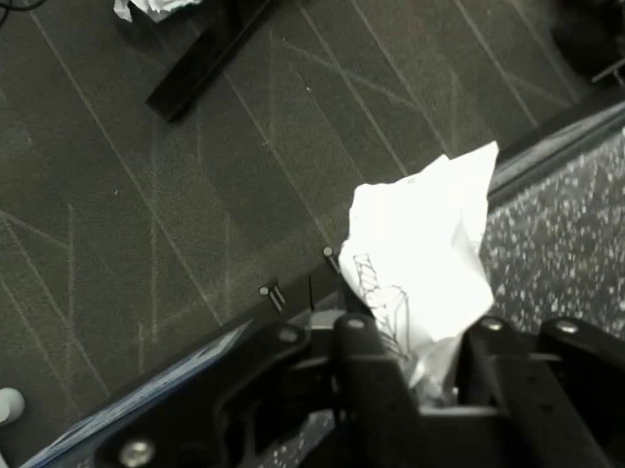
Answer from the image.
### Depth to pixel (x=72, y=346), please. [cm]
approximately 108.3 cm

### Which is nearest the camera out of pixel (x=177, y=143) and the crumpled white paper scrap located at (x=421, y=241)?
the crumpled white paper scrap located at (x=421, y=241)

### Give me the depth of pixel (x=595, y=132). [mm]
approximately 244 mm

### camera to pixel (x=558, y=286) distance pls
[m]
approximately 0.233 m

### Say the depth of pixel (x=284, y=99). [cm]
approximately 110.2 cm

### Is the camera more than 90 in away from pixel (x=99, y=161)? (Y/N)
N

